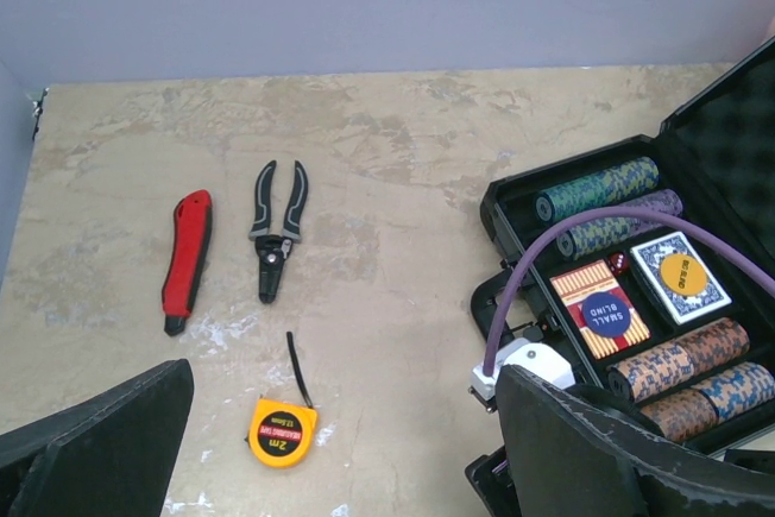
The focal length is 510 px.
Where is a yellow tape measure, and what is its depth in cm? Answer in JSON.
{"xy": [283, 433], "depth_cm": 45.9}
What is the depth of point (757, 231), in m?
0.521
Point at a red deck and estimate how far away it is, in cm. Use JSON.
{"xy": [577, 282], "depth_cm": 52.1}
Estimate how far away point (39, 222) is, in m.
0.561
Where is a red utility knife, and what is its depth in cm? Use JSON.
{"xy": [186, 254], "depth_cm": 52.8}
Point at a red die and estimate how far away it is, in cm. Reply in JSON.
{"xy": [611, 263], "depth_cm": 53.6}
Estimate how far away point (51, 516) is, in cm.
8.1
